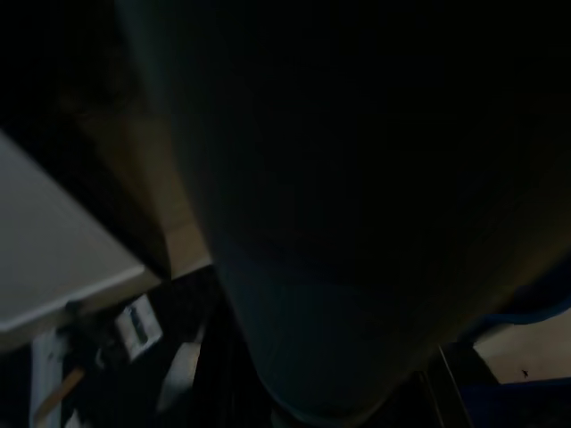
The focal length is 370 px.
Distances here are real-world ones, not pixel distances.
the spot at pixel [180, 353] / the spot at pixel [103, 321] distance:
9.5 inches
distance camera to the spot at pixel [180, 353]:
28.8 inches
Euclidean the spot at pixel [136, 227]–the spot at pixel [172, 268]:
6.0 inches
